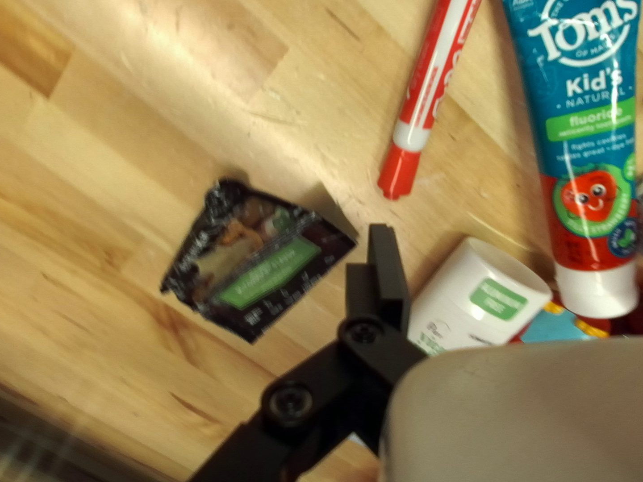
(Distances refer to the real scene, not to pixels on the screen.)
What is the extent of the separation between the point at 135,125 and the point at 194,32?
0.196 feet

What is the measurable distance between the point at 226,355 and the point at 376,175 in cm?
16.8

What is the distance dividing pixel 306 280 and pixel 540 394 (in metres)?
0.22

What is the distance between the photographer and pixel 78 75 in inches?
9.60

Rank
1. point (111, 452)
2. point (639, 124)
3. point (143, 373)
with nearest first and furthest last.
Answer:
point (639, 124), point (143, 373), point (111, 452)

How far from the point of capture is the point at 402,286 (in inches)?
4.43

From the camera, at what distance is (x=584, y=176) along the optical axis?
0.21 meters

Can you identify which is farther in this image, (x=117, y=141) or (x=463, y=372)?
(x=117, y=141)

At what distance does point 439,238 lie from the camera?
0.27 m

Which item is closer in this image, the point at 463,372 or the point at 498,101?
the point at 463,372

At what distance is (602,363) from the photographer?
0.07m

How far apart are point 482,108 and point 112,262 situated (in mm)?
234

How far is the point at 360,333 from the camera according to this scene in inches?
4.03

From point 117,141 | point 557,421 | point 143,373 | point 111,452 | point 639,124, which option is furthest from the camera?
point 111,452

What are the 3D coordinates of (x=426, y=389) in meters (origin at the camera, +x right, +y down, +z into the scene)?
(0.016, 0.023, 0.072)

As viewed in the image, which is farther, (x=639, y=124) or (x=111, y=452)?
(x=111, y=452)

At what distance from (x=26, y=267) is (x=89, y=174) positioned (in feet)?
0.29

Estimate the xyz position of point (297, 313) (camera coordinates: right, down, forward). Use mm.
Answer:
(-15, 47, 305)

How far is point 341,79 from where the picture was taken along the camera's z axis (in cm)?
23.1

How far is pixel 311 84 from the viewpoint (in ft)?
0.77

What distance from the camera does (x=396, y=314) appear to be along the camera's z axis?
0.11m

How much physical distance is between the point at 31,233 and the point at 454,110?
0.26 m

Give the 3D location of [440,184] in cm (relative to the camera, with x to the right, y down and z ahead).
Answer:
(6.3, -3.0, 25.1)
